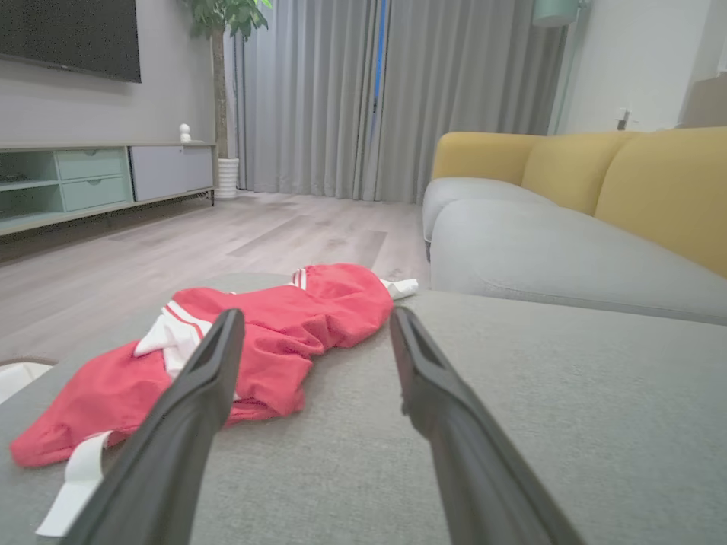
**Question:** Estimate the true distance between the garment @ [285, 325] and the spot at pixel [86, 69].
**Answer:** Approx. 99.9 in.

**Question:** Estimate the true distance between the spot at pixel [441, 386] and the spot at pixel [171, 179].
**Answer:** Approx. 107.3 in.

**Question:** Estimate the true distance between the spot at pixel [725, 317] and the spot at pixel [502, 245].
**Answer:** Approx. 15.3 in.

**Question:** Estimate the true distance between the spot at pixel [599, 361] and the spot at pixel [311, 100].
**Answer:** Approx. 151.9 in.

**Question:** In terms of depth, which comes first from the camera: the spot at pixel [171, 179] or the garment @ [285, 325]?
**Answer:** The garment @ [285, 325].

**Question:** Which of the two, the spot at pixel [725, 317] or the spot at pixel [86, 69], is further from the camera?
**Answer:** The spot at pixel [86, 69].

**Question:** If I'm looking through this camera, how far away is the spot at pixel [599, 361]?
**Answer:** Approx. 14.1 in.

